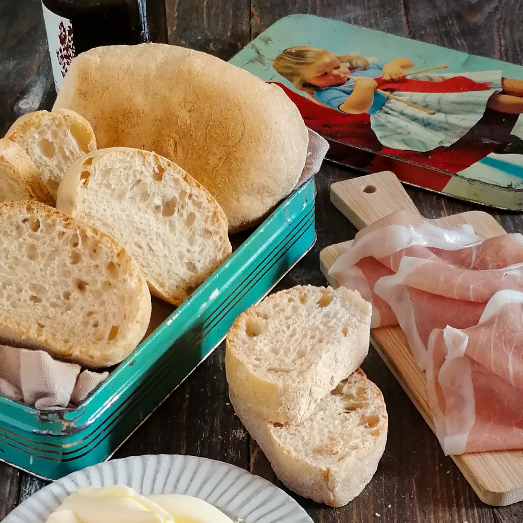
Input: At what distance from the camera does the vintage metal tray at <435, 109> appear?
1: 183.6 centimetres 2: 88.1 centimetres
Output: 2
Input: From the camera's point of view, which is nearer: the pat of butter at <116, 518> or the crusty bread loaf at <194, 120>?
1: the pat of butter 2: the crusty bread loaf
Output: 1
